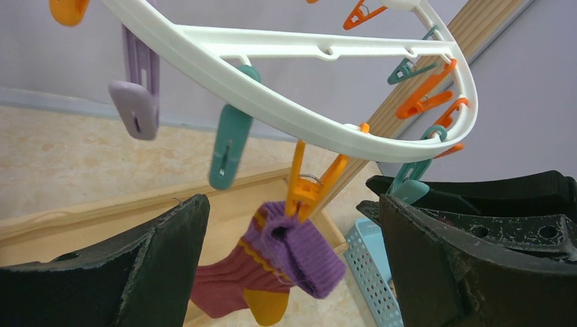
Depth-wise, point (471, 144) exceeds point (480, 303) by 711 mm.
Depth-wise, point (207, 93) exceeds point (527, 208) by 496 mm.
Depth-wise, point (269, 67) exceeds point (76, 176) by 164 mm.
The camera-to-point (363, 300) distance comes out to 611 mm.
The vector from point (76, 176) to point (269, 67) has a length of 439 mm.
